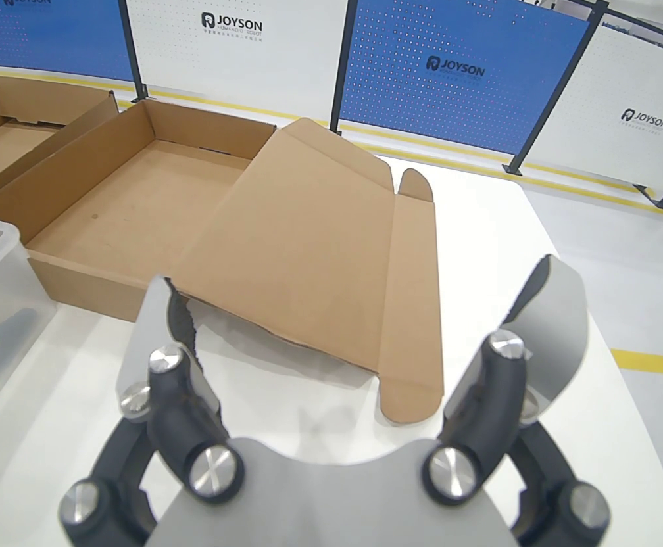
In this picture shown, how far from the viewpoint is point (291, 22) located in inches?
73.98

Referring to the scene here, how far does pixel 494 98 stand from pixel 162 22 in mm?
2306

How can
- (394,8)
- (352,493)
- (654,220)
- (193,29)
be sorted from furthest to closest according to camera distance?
(654,220) → (193,29) → (394,8) → (352,493)

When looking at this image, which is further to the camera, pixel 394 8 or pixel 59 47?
pixel 59 47

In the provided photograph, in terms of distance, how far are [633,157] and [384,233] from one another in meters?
2.937

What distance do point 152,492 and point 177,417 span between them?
0.669 ft

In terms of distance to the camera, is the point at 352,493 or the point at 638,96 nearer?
the point at 352,493

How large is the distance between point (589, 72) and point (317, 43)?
5.784 ft

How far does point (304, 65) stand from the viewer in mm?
2063

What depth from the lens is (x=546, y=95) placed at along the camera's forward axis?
6.462 feet

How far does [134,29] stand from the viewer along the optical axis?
199.1cm

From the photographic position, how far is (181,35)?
6.563 feet

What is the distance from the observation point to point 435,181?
53.8cm

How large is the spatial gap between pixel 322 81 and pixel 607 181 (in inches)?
95.48

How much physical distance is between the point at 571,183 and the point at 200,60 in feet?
9.542

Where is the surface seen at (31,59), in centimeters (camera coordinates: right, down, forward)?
(-229.2, -162.5, 217.3)

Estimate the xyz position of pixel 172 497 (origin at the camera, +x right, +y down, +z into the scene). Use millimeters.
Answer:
(-107, 152, 214)

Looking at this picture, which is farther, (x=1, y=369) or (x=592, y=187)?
(x=592, y=187)

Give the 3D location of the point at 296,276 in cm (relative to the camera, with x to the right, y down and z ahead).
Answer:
(-3.3, 0.2, 31.3)

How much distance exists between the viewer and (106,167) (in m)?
0.422

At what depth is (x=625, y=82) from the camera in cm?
181.3

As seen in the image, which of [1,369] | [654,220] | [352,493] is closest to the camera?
[352,493]

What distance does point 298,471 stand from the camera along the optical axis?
6.0 cm
